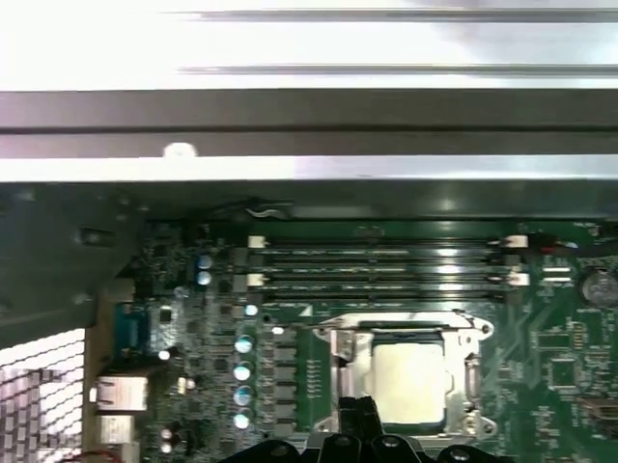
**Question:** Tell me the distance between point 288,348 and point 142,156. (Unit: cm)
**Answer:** Approx. 15.9cm

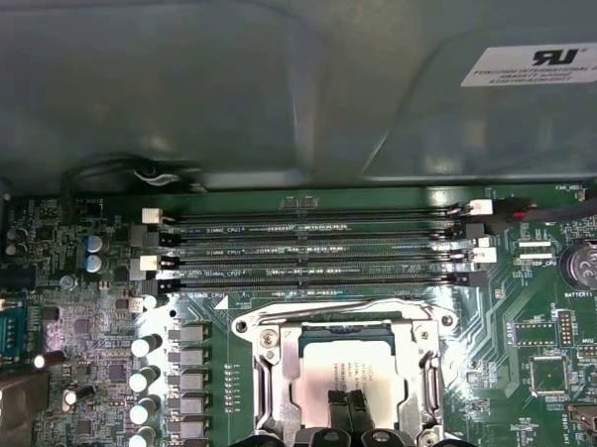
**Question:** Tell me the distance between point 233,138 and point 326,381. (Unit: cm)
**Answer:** Approx. 11.0cm

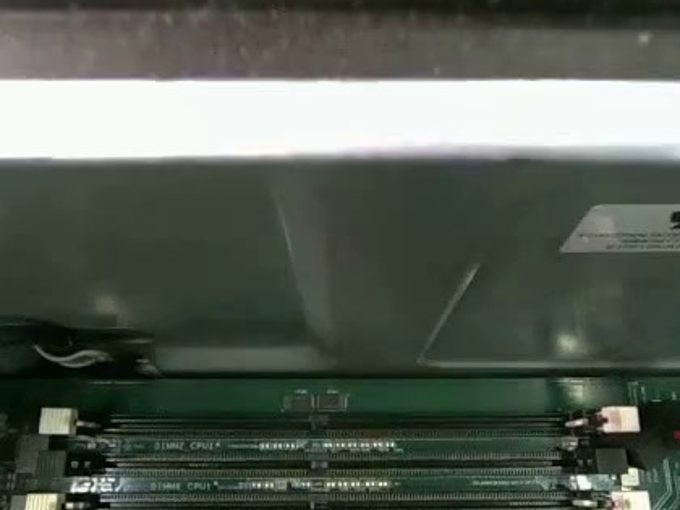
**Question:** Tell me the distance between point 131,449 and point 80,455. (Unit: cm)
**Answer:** Approx. 1.3cm

